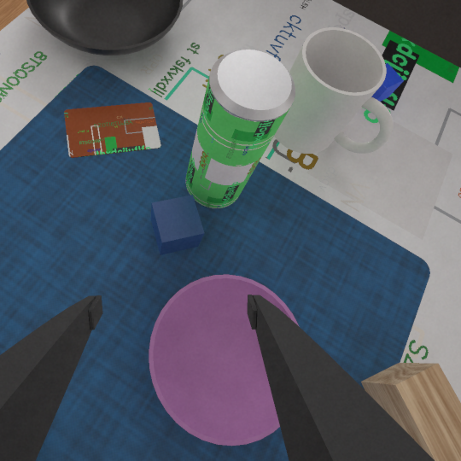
wrist cam: the can above or below the jaws' center line, how far Answer: Up by 8.0 cm
How far ahead of your fingertips is the bowl at pixel column 214, row 361, counting only the way the gripper faces? Answer: About 9.3 cm
Is the gap between the fingertips and the mug smaller than 10 cm? True or false? Answer: False
How far is the fingertip position from the block at pixel column 388, row 84? Answer: About 35.3 cm
